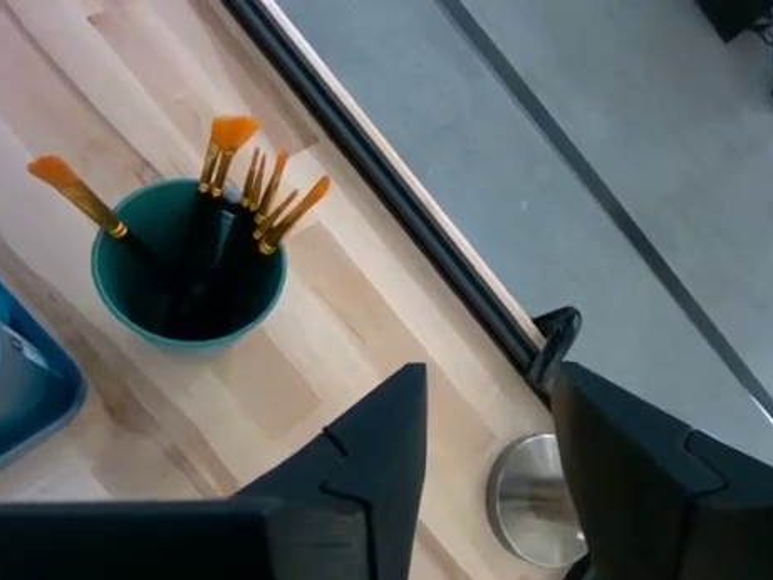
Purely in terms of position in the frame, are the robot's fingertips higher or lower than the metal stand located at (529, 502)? higher
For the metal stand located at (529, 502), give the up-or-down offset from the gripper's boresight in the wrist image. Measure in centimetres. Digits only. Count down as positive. 23.4
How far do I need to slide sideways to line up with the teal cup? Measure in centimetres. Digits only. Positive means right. -16.0
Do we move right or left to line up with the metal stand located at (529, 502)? right
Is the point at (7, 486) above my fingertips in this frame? no
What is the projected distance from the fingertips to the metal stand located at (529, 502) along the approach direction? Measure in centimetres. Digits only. 23.6
